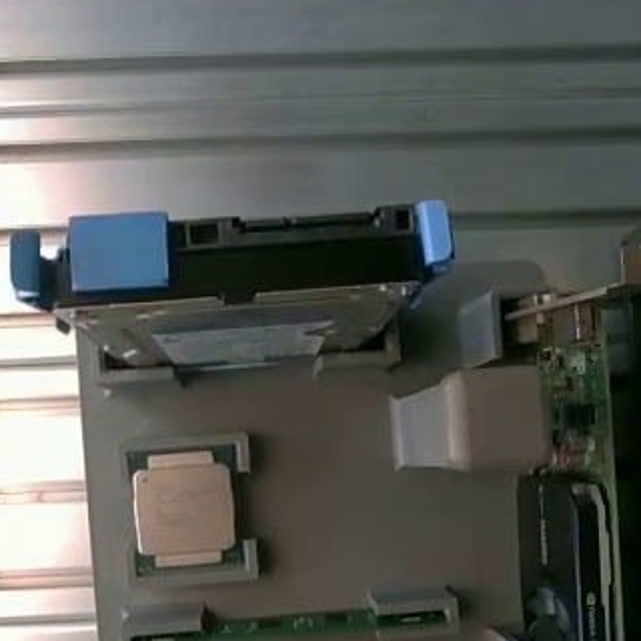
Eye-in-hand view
<question>How much distance separates the camera from the square silver processor at (x=185, y=505) (cm)? No need to be exact.</question>
<answer>I'd say 35 centimetres.</answer>
<question>How wide is the square silver processor at (x=185, y=505) from the gripper's point of view (cm)? No need to be exact.</question>
<answer>I'd put it at 4 centimetres.</answer>
